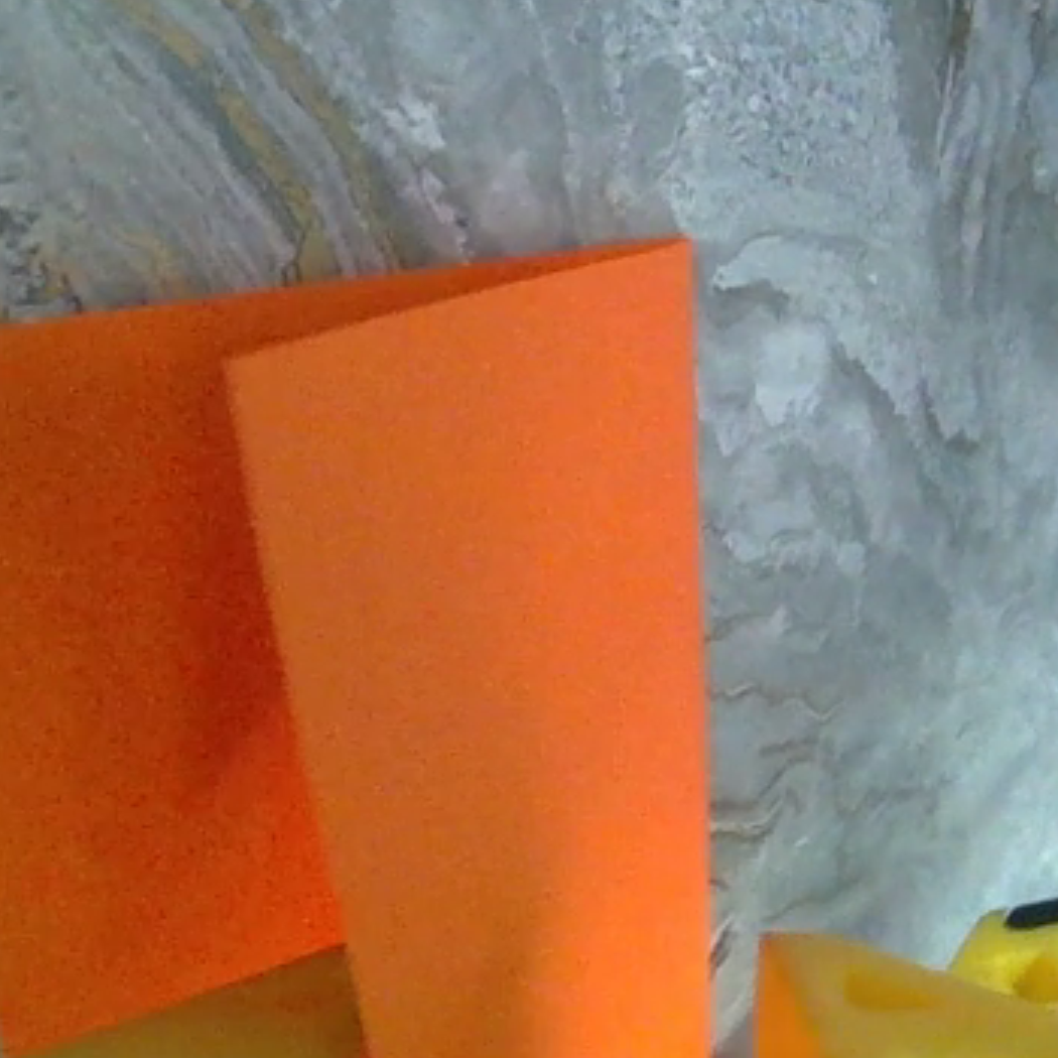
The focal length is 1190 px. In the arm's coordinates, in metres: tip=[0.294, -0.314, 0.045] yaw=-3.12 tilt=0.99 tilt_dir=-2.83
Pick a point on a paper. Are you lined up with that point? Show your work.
Paper: at (479, 739)
Spot straight below the gripper: (519, 976)
Error right in the picture: about -0.004 m
Error up in the picture: about 0.022 m
Picture right, in the arm's axes = (cos(yaw), sin(yaw)) = (cos(-3.12), sin(-3.12)) = (-1.000, -0.022)
Picture up, in the arm's axes = (-sin(yaw), cos(yaw)) = (0.022, -1.000)
Move = error right * picture right + error up * picture up = -0.004 * (-1.000, -0.022) + 0.022 * (0.022, -1.000) = (0.004, -0.022) m
Goal = tip + move = (0.294, -0.314) + (0.004, -0.022) = (0.298, -0.336) m
Length of the move = sqrt(0.004^2 + (-0.022)^2) = 0.022 m
Lined up (within 0.02 m)? 0.022 >= 0.02, so no
